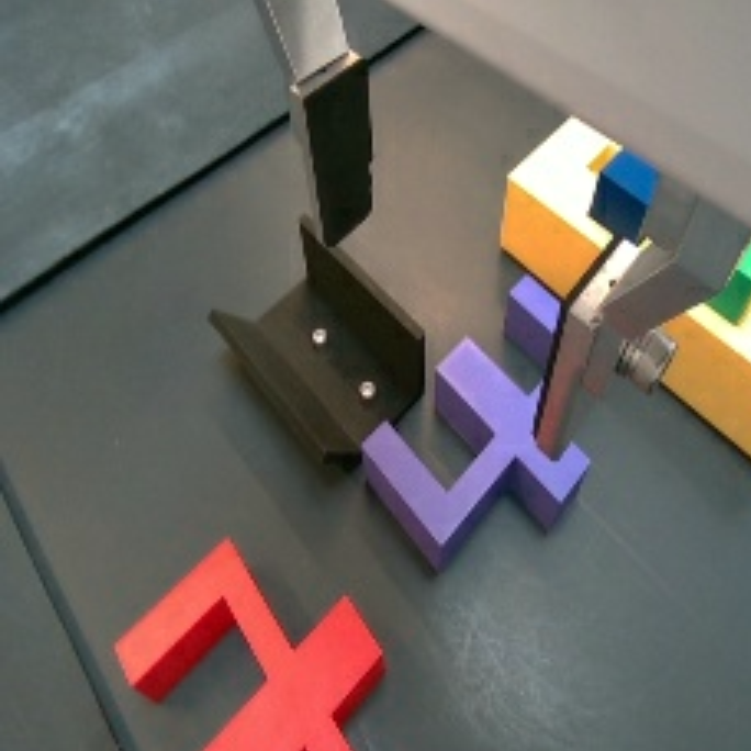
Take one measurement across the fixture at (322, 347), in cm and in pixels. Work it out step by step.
Actual size ≈ 11.7 cm
Edge pixels: (278, 302), (393, 420)
Apparent size = sqrt((393 - 278)^2 + (420 - 302)^2) = 165 px
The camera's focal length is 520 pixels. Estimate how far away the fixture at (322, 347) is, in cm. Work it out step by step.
Distance = focal length * actual size / apparent size = 520 * 11.7 / 165 = 36.9 cm
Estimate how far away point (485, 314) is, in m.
0.39
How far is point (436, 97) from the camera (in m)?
0.52
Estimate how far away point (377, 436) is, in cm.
30.9
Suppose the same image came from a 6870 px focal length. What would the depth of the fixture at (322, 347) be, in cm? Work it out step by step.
Distance = focal length * actual size / apparent size = 6870 * 11.7 / 165 = 487.1 cm
